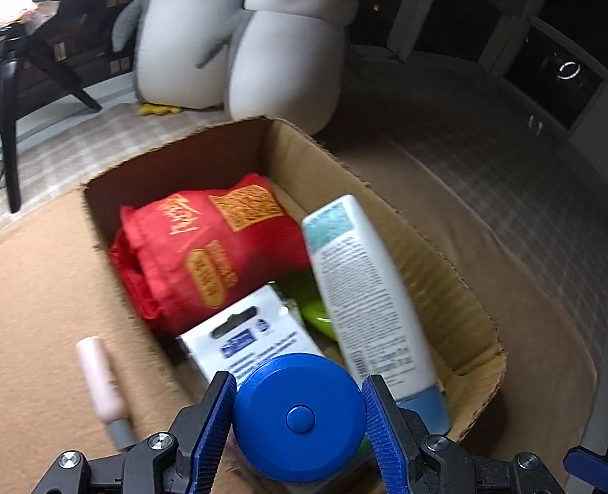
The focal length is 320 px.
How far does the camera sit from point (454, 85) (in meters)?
0.724

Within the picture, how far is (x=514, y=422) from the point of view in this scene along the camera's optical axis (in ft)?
0.656

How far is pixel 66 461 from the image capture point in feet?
0.168

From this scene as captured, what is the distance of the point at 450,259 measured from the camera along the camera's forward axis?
293 millimetres

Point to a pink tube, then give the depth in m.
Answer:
(102,380), 0.150 m

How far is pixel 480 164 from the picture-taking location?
0.455 meters

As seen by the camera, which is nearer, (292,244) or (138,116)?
(292,244)

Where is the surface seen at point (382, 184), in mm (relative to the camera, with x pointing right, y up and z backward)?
(84, 70, -340)

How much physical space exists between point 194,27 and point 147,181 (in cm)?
19.3

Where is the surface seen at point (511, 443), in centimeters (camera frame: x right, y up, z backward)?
(17.5, -15.3, -18.7)

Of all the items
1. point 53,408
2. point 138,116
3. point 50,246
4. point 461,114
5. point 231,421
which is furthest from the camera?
point 461,114

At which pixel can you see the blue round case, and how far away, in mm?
(297,417), 99 mm

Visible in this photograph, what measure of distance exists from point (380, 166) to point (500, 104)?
2.477 feet

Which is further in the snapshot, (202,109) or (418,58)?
(418,58)

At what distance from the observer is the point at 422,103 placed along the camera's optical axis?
548mm

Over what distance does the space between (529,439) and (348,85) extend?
55.8 centimetres

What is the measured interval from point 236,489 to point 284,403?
0.100m

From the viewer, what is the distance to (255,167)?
292 millimetres

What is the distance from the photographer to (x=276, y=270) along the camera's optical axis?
0.184 metres

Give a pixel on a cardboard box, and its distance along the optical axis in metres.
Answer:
[475,352], 0.192 metres
